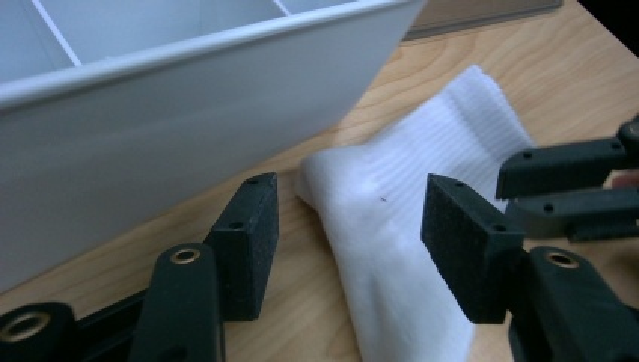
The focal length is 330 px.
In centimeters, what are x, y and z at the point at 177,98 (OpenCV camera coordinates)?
(-5.1, -2.9, 11.6)

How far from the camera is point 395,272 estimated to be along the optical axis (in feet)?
0.618

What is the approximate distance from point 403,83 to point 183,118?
223 mm

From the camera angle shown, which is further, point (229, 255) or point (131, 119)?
point (131, 119)

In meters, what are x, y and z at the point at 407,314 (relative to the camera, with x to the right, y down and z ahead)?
(0.048, 0.073, 0.179)

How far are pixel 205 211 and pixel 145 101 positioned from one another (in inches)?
3.73

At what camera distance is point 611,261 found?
265 millimetres

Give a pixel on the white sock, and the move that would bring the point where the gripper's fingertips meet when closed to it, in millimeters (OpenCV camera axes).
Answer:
(392, 249), offset (34, 33, 81)

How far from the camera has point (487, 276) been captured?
0.236 ft

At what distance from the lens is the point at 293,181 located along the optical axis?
0.220 m

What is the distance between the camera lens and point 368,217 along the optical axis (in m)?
0.199

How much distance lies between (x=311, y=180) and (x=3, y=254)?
14.3cm

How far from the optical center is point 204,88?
120 mm

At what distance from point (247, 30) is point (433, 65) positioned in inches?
10.12

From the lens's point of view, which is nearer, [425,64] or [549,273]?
[549,273]

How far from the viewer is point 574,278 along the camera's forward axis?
61mm

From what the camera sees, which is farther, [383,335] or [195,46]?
[383,335]

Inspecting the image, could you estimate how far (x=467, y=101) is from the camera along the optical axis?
276mm
